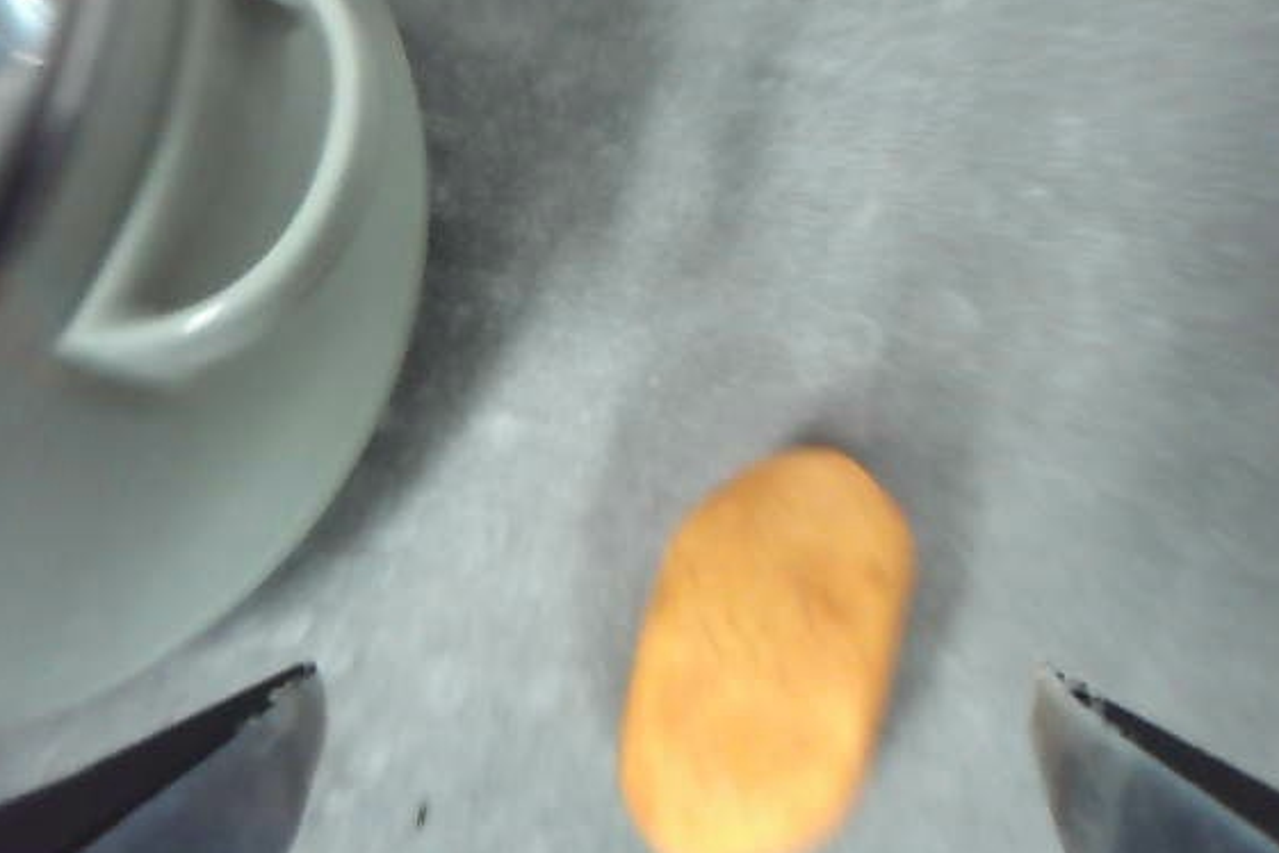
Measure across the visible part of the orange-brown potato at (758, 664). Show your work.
Actual size ≈ 5.1 cm
Edges: (639, 639), (886, 692)
Apparent size = √((886 − 639)² + (692 − 639)²) = 253 px
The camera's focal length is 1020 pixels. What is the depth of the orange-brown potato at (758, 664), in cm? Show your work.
Depth = focal length × actual size / apparent size = 1020 × 5.1 / 253 = 20.6 cm
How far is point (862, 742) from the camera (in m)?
0.201
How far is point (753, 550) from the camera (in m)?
0.208
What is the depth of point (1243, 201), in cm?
25.4
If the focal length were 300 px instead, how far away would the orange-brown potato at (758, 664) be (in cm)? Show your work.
Depth = focal length × actual size / apparent size = 300 × 5.1 / 253 = 6.0 cm
